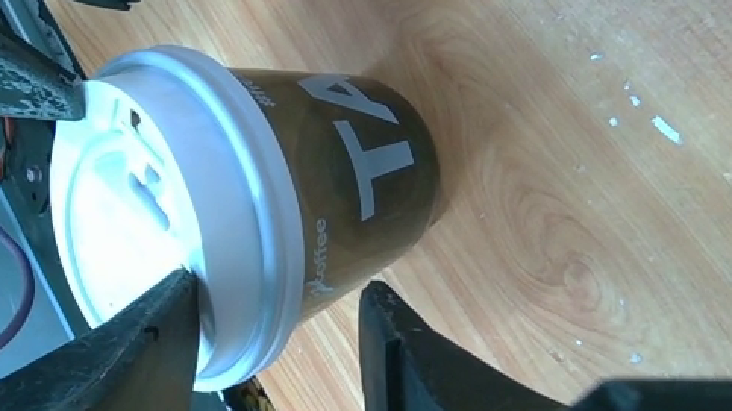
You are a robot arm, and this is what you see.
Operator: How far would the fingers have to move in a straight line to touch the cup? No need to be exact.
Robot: about 3 centimeters
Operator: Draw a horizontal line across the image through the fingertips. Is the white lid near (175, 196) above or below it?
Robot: above
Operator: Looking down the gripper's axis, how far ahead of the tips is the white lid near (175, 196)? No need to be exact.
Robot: about 1 centimeter
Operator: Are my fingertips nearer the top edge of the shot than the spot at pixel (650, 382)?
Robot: yes
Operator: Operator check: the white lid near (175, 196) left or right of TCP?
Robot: left
